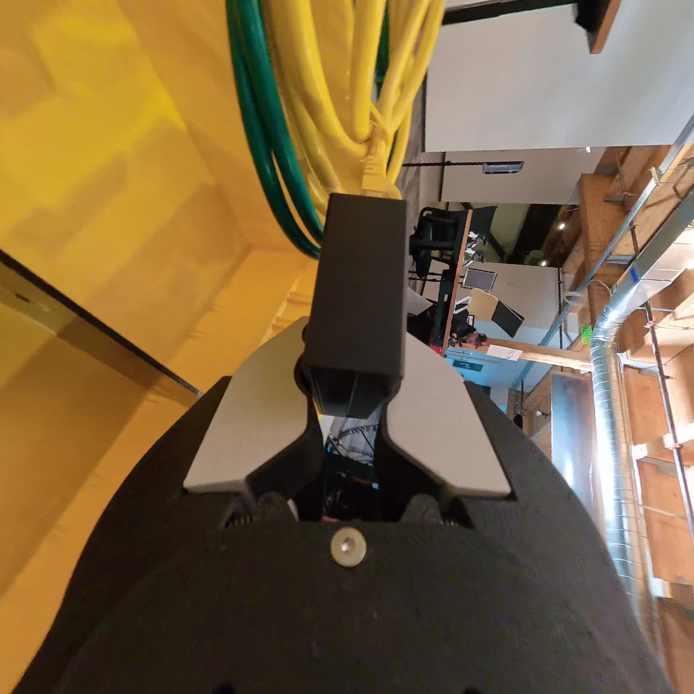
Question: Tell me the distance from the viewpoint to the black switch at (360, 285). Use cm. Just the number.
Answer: 7.9

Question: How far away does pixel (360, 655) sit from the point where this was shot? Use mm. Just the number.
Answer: 39

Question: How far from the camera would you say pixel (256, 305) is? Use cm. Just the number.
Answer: 19.5

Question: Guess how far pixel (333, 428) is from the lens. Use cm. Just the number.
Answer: 277.9

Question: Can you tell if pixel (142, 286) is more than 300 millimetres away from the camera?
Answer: no

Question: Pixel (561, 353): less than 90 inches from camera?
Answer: no

